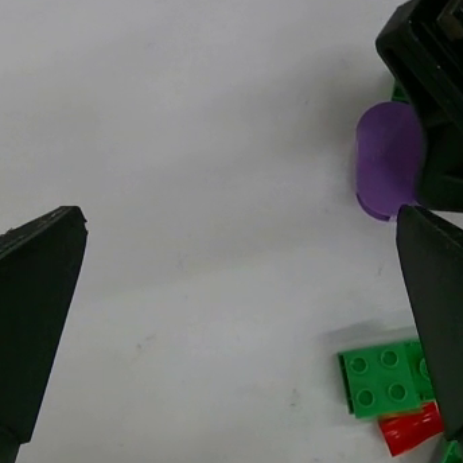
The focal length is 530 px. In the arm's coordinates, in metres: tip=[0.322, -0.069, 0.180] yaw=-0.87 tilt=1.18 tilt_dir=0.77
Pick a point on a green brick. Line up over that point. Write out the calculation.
Green brick: at (385, 377)
Spot straight below the gripper: (299, 265)
Error right in the picture ≈ 0.044 m
Error up in the picture ≈ -0.058 m
Picture right, in the arm's axes = (cos(yaw), sin(yaw)) = (cos(-0.87), sin(-0.87)) = (0.645, -0.764)
Picture up, in the arm's axes = (-sin(yaw), cos(yaw)) = (0.764, 0.645)
Move = error right × picture right + error up × picture up = 0.044 × (0.645, -0.764) + (-0.058) × (0.764, 0.645) = (-0.016, -0.071) m
Goal = tip + move = (0.322, -0.069) + (-0.016, -0.071) = (0.306, -0.140) m
Length of the move = √((-0.016)² + (-0.071)²) = 0.073 m
Lined up before moving (within 0.02 m)? 0.073 ≥ 0.02, so no
